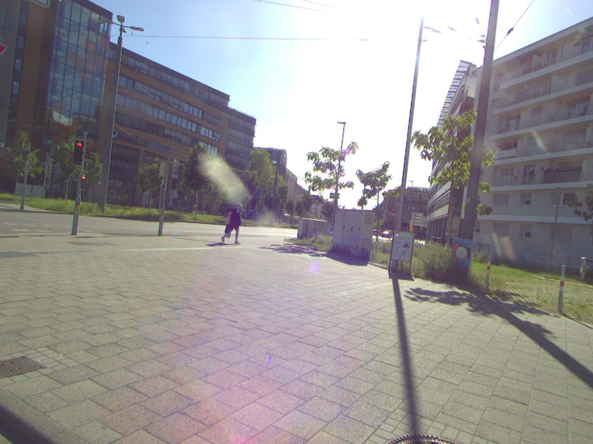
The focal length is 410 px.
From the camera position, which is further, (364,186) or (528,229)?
(528,229)

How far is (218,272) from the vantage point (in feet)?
29.6

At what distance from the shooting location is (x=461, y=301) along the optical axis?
849cm

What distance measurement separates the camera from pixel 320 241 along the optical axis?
23.7 metres

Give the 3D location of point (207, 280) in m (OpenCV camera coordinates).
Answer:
(-1.71, 1.08, 8.11)

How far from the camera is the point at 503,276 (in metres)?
15.8

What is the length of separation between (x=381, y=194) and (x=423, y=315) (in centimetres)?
2667

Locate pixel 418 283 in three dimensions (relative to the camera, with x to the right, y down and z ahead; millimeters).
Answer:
(3224, 1558, 10765)

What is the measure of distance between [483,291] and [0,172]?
69304 millimetres

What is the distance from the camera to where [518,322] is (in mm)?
6893

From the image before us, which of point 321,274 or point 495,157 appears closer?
point 321,274

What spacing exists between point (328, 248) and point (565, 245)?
28.5 metres

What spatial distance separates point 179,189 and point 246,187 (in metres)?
34.4

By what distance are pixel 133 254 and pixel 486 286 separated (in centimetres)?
970

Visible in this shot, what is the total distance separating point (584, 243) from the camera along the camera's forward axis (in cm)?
3440

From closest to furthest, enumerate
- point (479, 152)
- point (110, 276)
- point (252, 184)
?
point (110, 276) < point (479, 152) < point (252, 184)

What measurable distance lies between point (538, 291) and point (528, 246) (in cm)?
3189

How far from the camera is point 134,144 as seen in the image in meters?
76.9

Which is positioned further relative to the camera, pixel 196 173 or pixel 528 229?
pixel 528 229

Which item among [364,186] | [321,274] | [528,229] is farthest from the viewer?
[528,229]

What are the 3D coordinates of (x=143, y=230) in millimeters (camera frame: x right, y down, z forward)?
(-7915, 412, 21937)

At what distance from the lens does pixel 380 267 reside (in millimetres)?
13983

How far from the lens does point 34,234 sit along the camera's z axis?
45.9 feet
